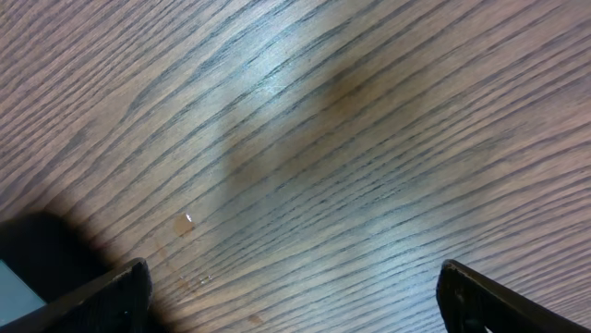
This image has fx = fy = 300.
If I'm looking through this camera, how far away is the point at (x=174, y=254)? 18.3 centimeters
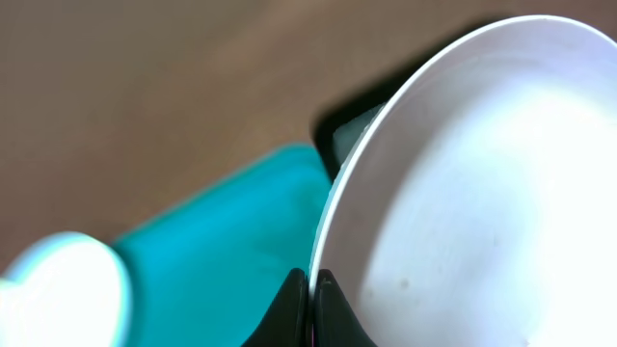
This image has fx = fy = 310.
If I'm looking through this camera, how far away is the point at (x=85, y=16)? 41.3 centimeters
